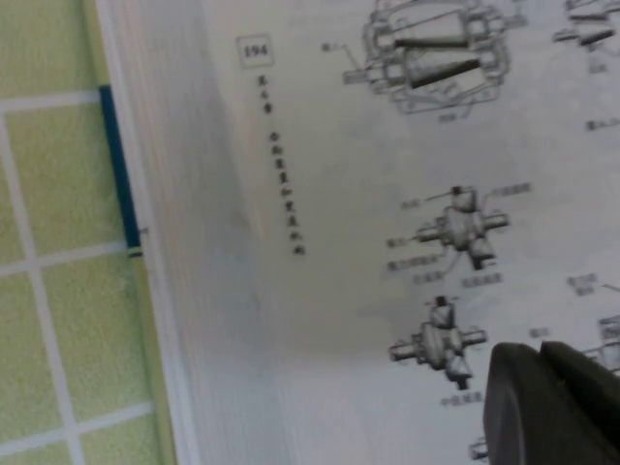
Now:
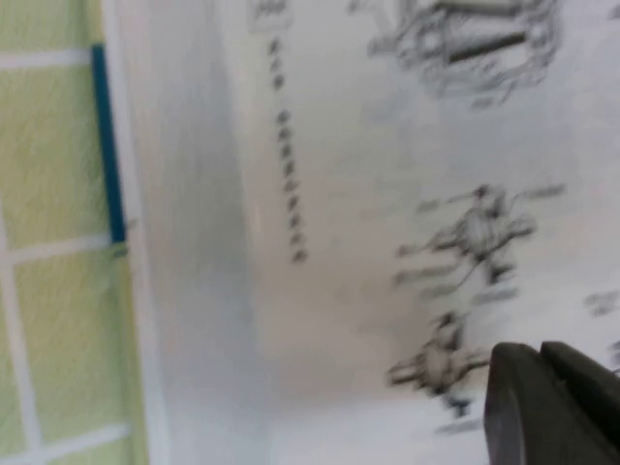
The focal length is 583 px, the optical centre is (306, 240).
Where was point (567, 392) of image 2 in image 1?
on the gripper
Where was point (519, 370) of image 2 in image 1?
on the gripper
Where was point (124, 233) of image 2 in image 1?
[138, 240]
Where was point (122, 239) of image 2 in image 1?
[137, 245]
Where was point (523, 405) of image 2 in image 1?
on the gripper
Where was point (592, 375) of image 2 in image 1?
on the gripper
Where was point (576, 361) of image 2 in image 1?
on the gripper
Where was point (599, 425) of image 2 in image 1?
on the gripper
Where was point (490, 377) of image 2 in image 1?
on the gripper
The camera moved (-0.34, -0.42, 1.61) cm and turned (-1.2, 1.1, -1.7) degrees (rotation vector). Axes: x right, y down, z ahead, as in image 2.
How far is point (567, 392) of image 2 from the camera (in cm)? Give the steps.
In image 1: it moves with the camera, so can't triangulate
Estimated depth ≈ 9.1 cm
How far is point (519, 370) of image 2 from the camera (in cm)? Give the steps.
In image 1: it moves with the camera, so can't triangulate
Estimated depth ≈ 9.8 cm
